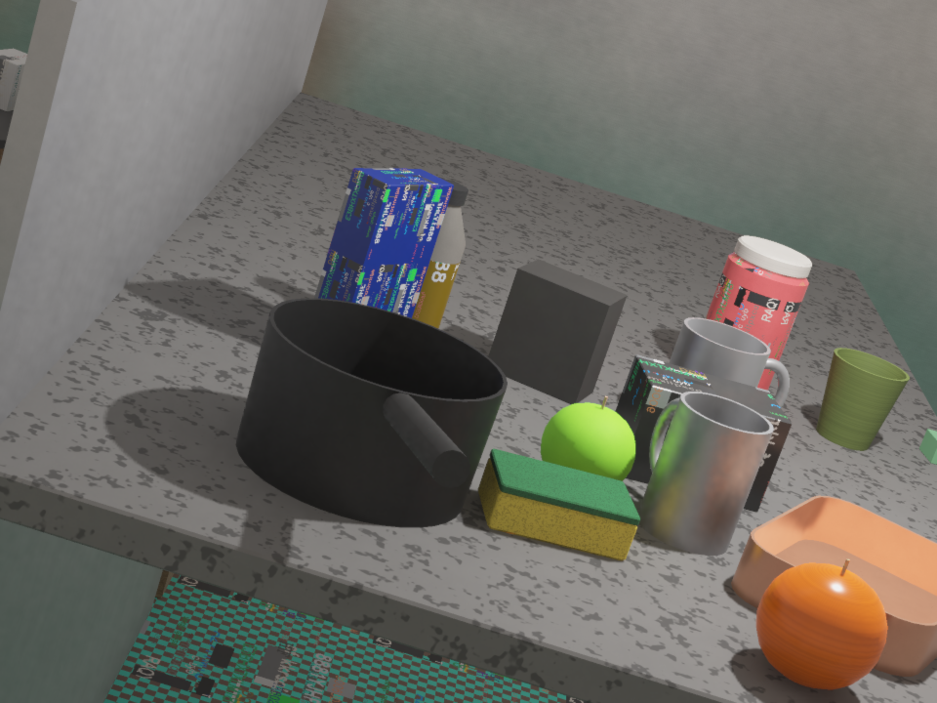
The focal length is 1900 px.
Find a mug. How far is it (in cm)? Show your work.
Pixel: (702, 471)
Opposite edges: (669, 544), (725, 398)
Size in pixels = √((725 - 669)² + (544 - 398)²) = 156 px
Real size ≈ 12.1 cm
Distance from the camera = focal length · real size / size in pixels = 1900 · 12.1 / 156 = 147.4 cm
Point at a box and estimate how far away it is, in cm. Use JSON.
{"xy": [385, 238], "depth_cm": 148.5}
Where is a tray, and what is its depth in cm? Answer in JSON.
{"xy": [872, 558], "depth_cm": 147.0}
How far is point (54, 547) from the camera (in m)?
1.617
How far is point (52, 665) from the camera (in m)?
1.851
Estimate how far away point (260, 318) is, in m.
1.579
